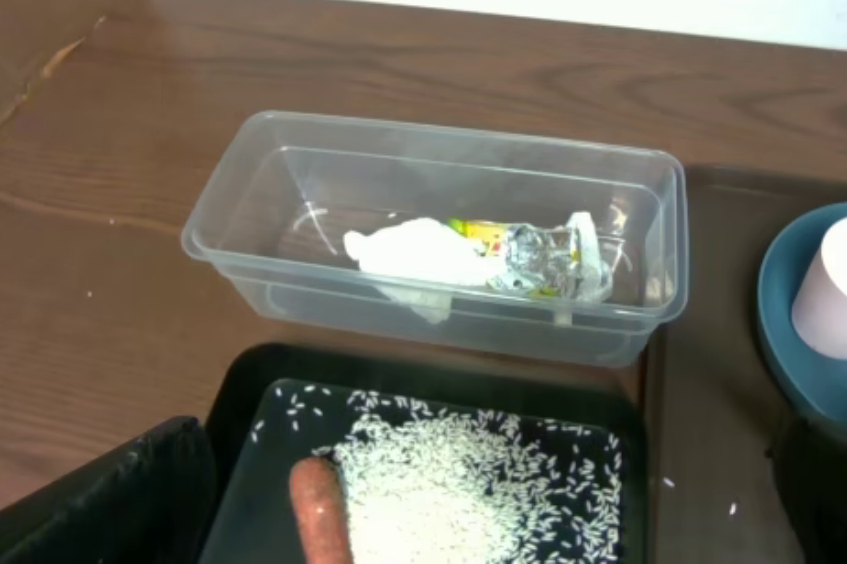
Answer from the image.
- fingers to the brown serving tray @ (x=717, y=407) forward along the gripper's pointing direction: 23.8 cm.
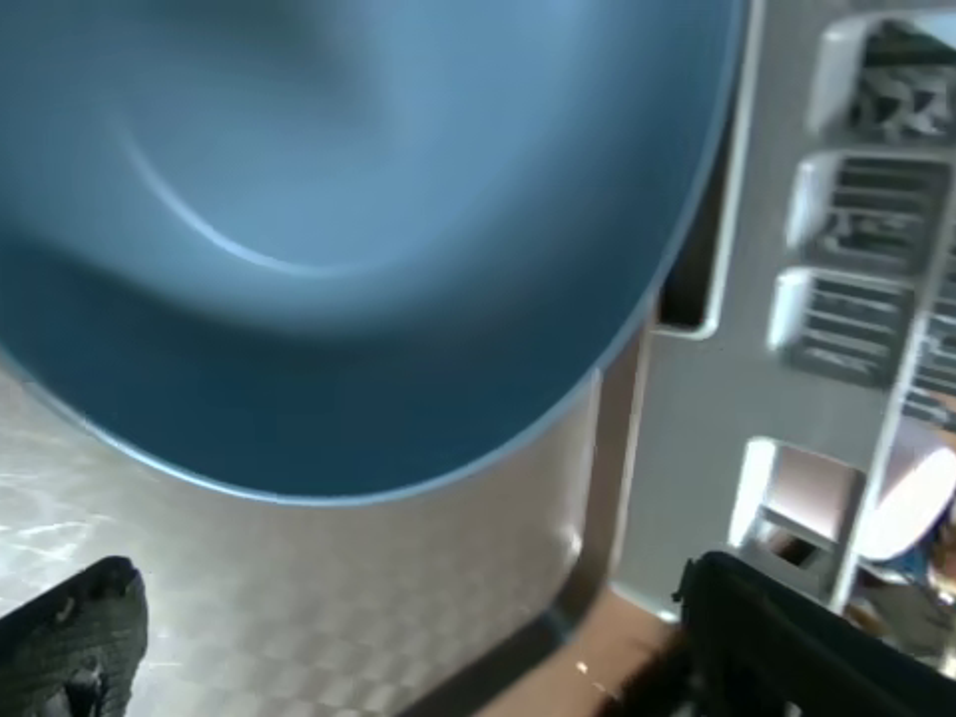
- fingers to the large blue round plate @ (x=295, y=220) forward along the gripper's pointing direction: 9.2 cm.
